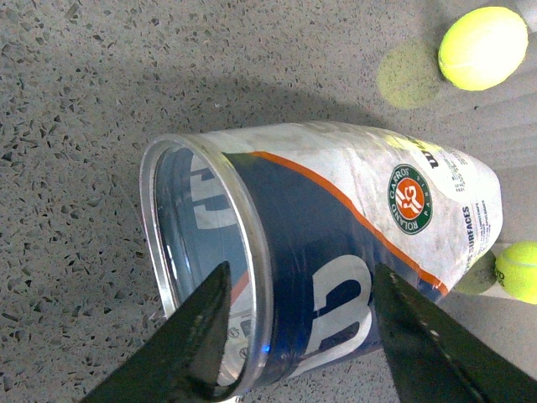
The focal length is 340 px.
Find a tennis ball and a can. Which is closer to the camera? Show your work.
Tennis ball: at (483, 46), depth ≈ 27.9 cm
Can: at (306, 205), depth ≈ 9.4 cm
Comparison: 9.4 < 27.9
Closer: can
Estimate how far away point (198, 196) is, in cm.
13.3
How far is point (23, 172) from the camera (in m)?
0.10
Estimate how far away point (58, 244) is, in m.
0.10
